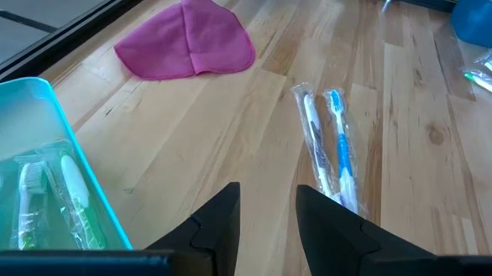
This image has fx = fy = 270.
- the toothbrush at <348, 188> lateral side relative to the gripper: right
- approach-axis distance from the fingertips to the toothbrush at <348, 188>: 13.8 cm
